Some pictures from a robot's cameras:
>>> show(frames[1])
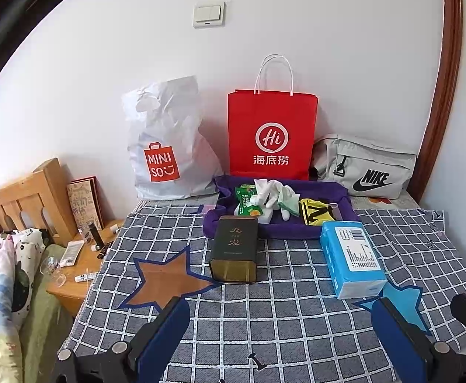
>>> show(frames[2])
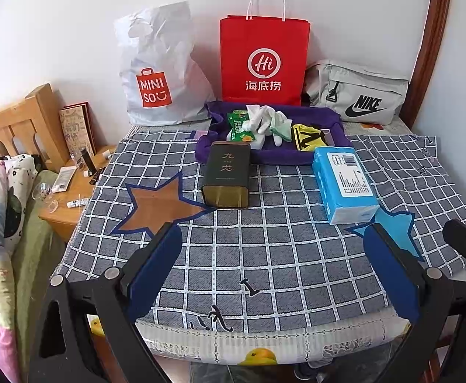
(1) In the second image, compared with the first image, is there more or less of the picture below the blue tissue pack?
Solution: More.
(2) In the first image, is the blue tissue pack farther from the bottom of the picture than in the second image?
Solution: No.
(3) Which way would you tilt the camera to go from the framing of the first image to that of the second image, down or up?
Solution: Down.
